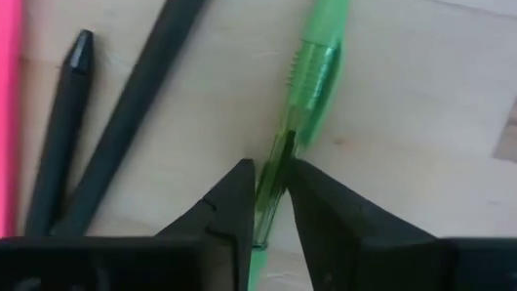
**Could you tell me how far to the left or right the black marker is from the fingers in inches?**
From here, 1.6 inches to the left.

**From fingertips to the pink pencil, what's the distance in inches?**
My estimate: 3.7 inches.

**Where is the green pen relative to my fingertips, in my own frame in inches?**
It's 0.4 inches to the right, 1.4 inches up and 0.1 inches back.

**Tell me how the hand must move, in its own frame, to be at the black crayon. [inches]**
It's 2.7 inches to the left, 0.6 inches up and 0.1 inches back.

